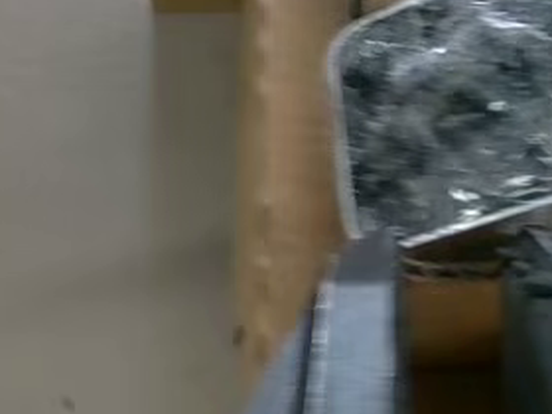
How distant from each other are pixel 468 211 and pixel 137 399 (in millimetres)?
70

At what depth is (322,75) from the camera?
128 mm

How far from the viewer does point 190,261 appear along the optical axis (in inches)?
5.96

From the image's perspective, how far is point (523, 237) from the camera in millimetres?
93

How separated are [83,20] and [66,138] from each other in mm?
31

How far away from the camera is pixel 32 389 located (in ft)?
0.458

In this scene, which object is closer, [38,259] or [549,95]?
[549,95]

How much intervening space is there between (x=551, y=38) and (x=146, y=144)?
88 millimetres

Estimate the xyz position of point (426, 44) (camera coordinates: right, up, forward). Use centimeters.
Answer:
(2.3, 2.5, 11.5)

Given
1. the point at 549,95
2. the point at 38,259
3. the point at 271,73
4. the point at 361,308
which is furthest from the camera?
the point at 38,259

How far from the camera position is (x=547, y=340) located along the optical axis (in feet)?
0.226

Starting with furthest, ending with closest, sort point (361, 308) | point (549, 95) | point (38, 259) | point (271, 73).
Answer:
point (38, 259) > point (271, 73) > point (549, 95) > point (361, 308)

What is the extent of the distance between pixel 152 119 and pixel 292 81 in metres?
0.050

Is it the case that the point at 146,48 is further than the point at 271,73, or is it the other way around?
the point at 146,48

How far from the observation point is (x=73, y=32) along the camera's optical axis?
0.585 ft

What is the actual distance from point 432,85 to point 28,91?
3.75 inches

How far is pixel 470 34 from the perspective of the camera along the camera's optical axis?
0.112 meters

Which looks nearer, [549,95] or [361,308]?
[361,308]

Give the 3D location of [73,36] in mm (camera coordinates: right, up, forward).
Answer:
(-44, 38, 178)

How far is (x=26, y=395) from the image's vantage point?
139mm

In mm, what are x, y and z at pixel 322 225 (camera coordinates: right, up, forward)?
(7, -3, 115)

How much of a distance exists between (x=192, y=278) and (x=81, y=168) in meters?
0.033

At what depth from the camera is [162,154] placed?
0.163 meters
